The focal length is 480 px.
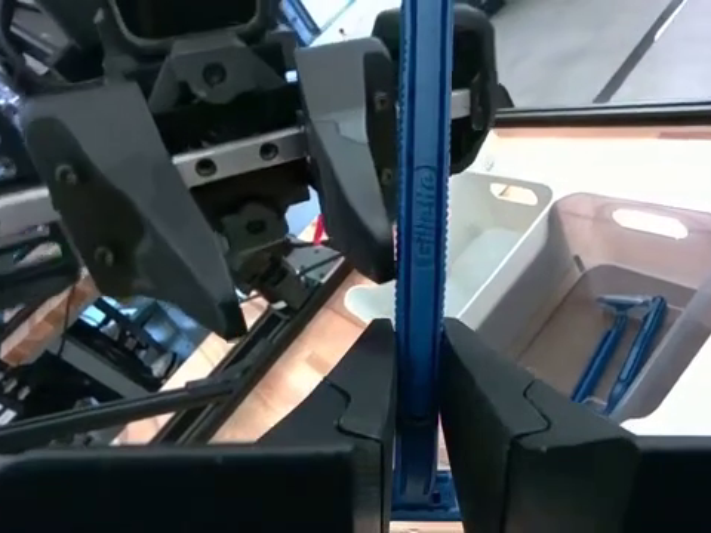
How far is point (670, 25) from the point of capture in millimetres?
2163

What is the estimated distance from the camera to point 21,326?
149.5 cm

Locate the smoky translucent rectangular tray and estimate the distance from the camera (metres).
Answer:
(677, 282), 0.370 metres

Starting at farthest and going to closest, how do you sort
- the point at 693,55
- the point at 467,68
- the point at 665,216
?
the point at 693,55 > the point at 665,216 > the point at 467,68

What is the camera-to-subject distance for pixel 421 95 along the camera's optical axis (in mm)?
92

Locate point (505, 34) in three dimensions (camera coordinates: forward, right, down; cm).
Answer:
(321.1, 102.4, -157.5)

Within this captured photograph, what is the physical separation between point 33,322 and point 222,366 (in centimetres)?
112.3

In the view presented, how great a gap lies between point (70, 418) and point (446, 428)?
1.716 feet

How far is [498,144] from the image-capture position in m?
0.659

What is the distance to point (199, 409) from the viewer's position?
0.616 m

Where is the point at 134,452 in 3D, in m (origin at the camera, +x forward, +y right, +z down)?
(0.036, -0.016, 0.014)

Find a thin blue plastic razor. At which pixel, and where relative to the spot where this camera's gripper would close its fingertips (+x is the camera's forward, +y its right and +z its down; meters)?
[422,222], offset (-0.014, -0.002, -0.027)

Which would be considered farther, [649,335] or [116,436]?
[116,436]

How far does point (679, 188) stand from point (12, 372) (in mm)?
1776

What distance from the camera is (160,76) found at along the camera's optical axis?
14.6 centimetres

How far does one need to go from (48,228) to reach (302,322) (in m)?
0.487

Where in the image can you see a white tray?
(501, 243)

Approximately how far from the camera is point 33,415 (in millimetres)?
1562

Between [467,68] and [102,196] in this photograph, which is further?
[467,68]

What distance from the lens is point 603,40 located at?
8.051 ft
